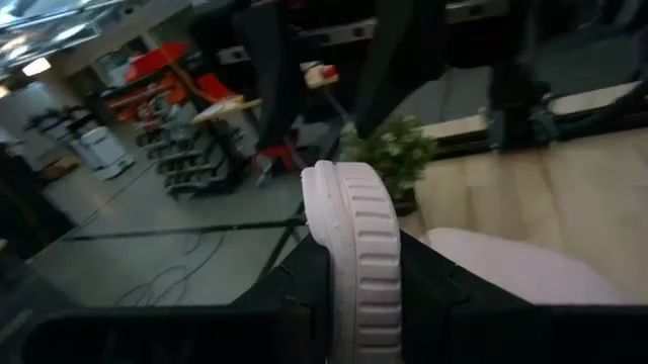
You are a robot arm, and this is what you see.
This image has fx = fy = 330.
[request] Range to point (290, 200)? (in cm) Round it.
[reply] 273 cm
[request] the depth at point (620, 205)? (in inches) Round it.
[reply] 20 in
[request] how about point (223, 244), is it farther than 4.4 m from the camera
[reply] no
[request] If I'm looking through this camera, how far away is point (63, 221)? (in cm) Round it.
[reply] 417 cm
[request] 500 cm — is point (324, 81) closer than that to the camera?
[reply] yes
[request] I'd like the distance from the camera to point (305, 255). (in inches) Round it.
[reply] 3 in
